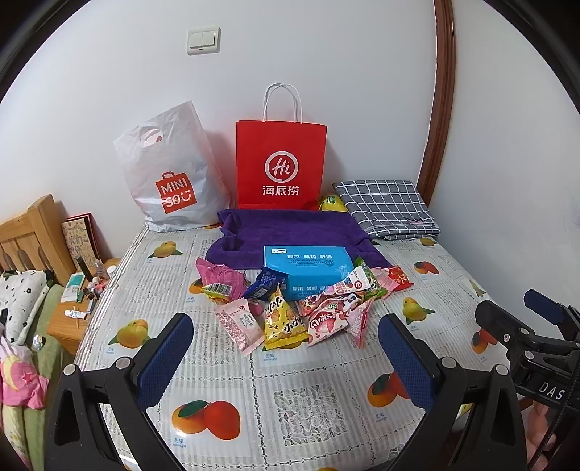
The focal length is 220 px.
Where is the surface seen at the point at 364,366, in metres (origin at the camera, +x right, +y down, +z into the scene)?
(0.111, 0.162, 0.273)

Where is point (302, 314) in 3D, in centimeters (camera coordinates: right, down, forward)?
(2.6, 10.0, 34.6)

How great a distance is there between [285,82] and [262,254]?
48.6 cm

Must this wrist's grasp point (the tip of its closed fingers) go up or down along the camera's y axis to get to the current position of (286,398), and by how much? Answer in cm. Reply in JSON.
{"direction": "down", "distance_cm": 14.6}

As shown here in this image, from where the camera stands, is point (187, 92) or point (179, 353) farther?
point (187, 92)

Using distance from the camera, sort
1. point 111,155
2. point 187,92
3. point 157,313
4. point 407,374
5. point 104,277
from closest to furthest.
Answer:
point 407,374 < point 157,313 < point 187,92 < point 111,155 < point 104,277

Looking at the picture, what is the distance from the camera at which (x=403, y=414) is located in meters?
0.204

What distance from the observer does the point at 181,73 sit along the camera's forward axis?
1.357 ft

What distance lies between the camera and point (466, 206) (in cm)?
57.6

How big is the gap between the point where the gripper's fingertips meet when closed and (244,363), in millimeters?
188

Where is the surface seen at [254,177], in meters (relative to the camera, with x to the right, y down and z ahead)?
(-0.082, -0.189, 0.544)

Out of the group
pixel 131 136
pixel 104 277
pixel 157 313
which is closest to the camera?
pixel 157 313

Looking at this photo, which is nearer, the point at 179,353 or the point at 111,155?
the point at 179,353

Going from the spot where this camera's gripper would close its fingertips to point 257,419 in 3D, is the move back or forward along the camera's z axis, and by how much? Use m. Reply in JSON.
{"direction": "forward", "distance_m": 0.075}

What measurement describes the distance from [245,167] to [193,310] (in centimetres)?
36.4

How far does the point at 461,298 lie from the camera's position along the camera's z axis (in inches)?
15.25

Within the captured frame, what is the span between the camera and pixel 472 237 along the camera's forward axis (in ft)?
1.852

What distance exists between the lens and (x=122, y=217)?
24.55 inches

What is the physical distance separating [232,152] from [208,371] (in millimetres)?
563

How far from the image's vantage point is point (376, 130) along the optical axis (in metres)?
0.622

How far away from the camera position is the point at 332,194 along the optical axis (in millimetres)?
701

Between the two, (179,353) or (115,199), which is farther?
(115,199)

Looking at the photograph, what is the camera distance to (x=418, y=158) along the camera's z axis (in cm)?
70.1

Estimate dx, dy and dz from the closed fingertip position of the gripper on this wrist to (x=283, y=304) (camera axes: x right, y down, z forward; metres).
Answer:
(-0.003, 0.038, 0.170)

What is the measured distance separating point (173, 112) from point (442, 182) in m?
0.886

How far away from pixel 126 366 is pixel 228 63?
2.198ft

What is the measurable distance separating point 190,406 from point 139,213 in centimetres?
65.5
